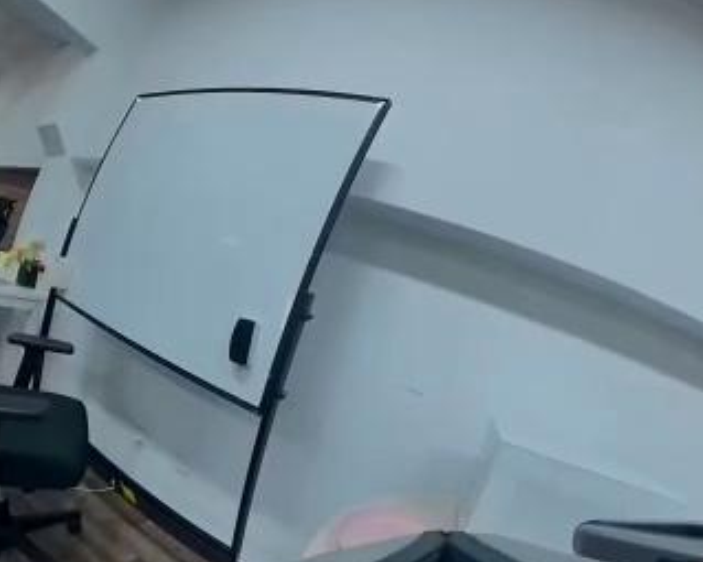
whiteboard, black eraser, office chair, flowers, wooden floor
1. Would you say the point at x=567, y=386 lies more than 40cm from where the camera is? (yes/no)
yes
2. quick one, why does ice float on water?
Ice is less dense than liquid water because water expands as it freezes.
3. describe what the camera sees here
A tilted wide-angle view of a room with a black-framed whiteboard against a pale wall, a black office chair and some flowers on the left, and a blurry pink object near the bottom.
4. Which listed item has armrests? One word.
Chair
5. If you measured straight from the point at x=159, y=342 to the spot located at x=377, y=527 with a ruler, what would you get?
82.2cm
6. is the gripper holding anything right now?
No, it doesn't appear to be holding anything.
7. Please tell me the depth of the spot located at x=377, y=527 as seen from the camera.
51.1cm
